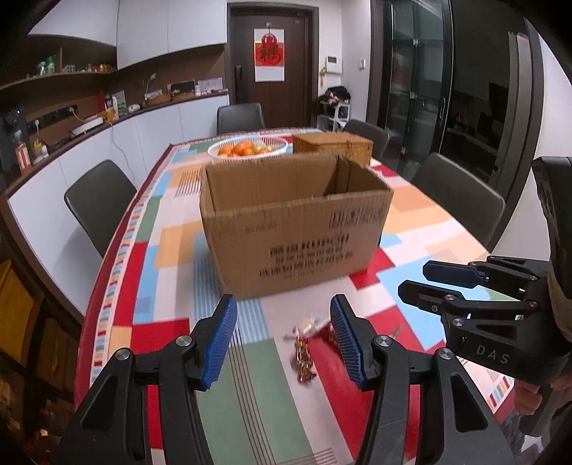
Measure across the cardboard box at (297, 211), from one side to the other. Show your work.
Actual size ≈ 20.5 cm
Edges: (290, 155), (307, 285)
Size in pixels = √((307 − 290)² + (285 − 155)²) = 131 px
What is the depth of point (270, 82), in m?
1.981
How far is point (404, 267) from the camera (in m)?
0.355
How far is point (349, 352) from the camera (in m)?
0.081
